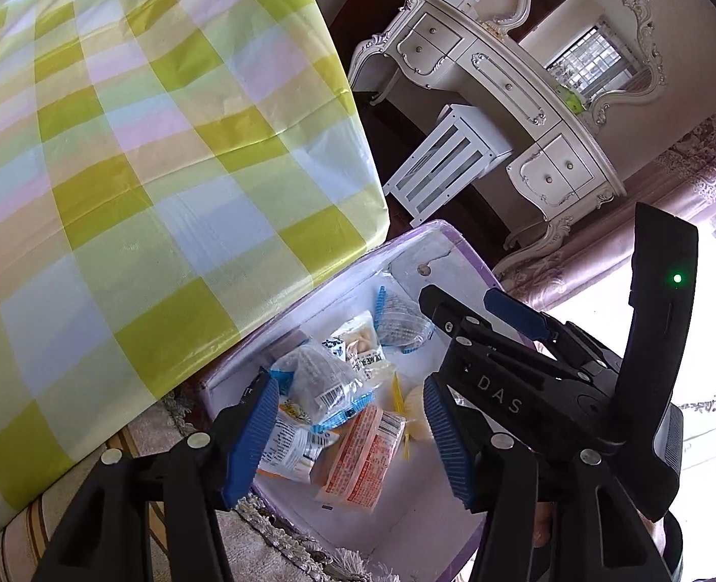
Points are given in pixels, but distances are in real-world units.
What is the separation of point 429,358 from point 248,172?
31.4cm

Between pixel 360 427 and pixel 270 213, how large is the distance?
0.191 m

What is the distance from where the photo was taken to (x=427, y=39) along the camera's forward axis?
3.063ft

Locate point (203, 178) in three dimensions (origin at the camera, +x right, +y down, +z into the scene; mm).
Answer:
(-99, -74, 175)

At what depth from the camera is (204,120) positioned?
19.3cm

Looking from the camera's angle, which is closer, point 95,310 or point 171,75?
point 95,310

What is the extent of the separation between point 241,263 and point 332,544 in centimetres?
27.3

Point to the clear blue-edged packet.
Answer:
[323,382]

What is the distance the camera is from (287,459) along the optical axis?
0.215 meters

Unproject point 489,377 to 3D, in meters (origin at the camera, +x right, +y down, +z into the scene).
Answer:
(0.052, 0.033, 0.111)

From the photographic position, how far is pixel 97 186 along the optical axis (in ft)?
0.435

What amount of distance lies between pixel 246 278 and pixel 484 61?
49.78 inches

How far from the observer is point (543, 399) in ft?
0.306

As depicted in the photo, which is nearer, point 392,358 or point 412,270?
point 392,358

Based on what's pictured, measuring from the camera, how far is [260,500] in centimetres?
13.2

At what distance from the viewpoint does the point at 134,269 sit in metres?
0.131

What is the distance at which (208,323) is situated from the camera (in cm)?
14.4

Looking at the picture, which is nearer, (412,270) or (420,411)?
(420,411)
